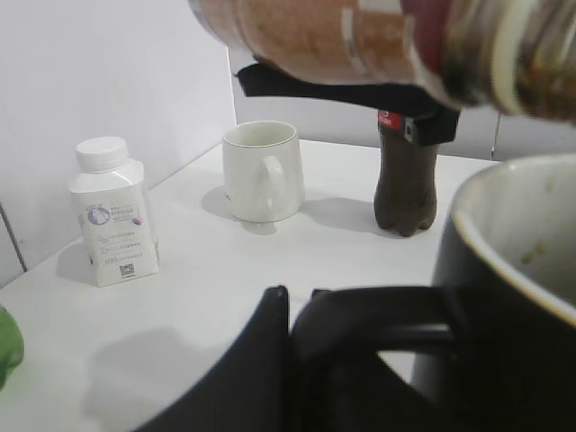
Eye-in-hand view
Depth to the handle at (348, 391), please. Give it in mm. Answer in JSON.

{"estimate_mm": 71}

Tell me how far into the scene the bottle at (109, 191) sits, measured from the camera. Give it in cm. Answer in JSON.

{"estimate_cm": 37.0}

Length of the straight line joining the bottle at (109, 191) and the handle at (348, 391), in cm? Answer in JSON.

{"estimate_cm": 34.1}

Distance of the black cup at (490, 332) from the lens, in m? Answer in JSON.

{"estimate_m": 0.074}

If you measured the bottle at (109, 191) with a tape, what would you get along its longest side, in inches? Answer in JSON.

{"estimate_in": 5.1}

